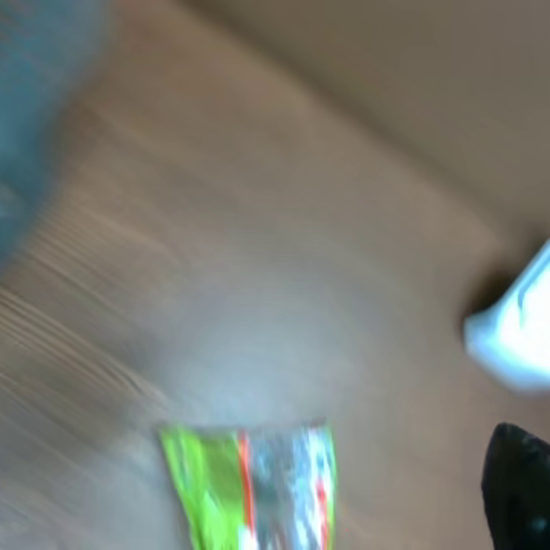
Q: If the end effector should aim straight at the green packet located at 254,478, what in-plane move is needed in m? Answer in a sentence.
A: The gripper is lined up with the green packet located at 254,478 once it moves 0.023m right and 0.304m down.
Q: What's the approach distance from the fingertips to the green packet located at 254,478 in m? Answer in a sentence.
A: The fingertips would draw level with the green packet located at 254,478 after a forward move of 0.265m.
